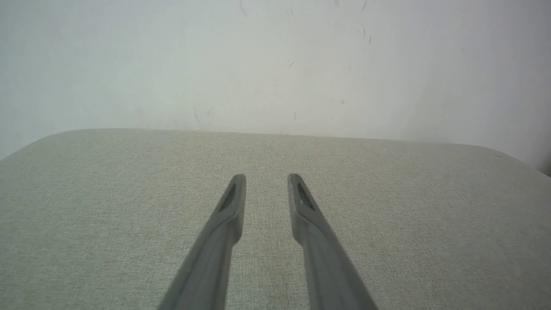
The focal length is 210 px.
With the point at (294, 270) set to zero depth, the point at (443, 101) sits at forty-one centimetres.
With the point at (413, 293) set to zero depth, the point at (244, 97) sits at thirty-seven centimetres.
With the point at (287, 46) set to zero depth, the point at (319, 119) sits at eleven centimetres.
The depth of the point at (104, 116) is fifty-five centimetres.
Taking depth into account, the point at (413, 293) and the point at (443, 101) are sixty-one centimetres apart.
